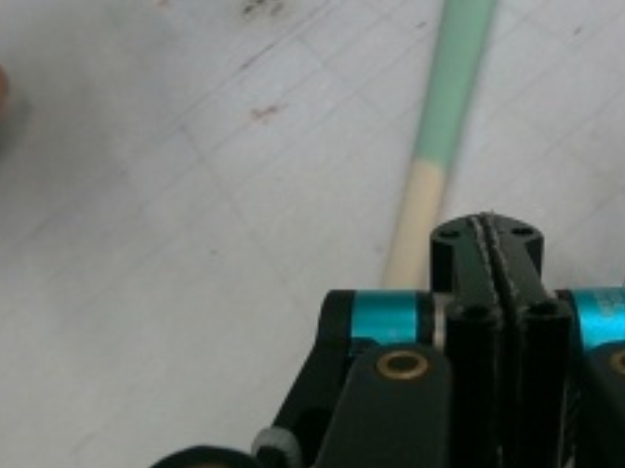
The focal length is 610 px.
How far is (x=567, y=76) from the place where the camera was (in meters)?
0.14

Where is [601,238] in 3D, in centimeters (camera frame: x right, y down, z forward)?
(5.9, 0.1, 11.7)

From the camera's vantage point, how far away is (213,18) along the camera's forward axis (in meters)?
0.23

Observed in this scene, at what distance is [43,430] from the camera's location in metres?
0.17

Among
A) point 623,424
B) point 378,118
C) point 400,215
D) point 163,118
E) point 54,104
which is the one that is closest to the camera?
point 623,424

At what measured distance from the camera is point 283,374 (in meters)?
0.14

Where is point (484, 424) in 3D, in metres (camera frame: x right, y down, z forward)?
(0.021, 0.024, 0.073)

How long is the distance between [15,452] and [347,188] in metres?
0.11

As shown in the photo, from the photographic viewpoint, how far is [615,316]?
2.89 inches

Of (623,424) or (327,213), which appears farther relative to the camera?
(327,213)

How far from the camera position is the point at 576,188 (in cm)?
12.6

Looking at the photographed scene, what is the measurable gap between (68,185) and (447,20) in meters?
0.14

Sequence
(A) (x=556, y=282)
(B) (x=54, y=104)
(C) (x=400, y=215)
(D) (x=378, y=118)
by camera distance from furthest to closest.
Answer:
(B) (x=54, y=104) > (D) (x=378, y=118) > (C) (x=400, y=215) > (A) (x=556, y=282)

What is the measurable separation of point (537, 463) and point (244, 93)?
6.12 inches

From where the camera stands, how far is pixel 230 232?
17.1 cm

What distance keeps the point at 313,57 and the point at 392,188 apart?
0.211 feet

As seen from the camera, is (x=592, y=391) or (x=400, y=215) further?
(x=400, y=215)

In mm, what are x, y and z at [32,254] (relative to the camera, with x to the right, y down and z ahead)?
(-87, 7, 209)

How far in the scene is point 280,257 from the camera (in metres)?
0.16

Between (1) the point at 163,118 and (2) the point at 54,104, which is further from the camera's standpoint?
(2) the point at 54,104

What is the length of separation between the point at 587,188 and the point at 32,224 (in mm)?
178

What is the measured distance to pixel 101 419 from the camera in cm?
15.9

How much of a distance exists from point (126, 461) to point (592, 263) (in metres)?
0.11
